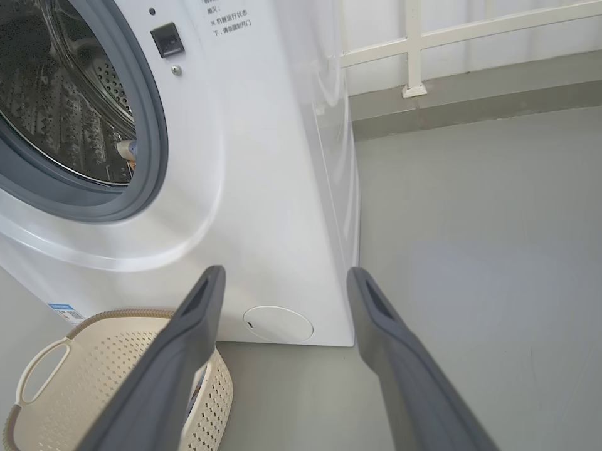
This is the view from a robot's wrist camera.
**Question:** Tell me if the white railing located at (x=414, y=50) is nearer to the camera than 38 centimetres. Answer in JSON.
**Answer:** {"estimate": false}

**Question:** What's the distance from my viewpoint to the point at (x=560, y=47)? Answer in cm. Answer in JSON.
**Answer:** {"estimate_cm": 92.7}

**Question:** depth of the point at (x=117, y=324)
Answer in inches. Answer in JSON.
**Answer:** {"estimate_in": 19.6}

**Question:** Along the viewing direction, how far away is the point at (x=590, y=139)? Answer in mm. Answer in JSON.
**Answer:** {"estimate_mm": 728}

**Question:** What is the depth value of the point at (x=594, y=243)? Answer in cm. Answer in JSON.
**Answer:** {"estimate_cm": 53.1}

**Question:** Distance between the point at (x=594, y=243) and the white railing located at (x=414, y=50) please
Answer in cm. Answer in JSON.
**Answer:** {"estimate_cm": 67.6}

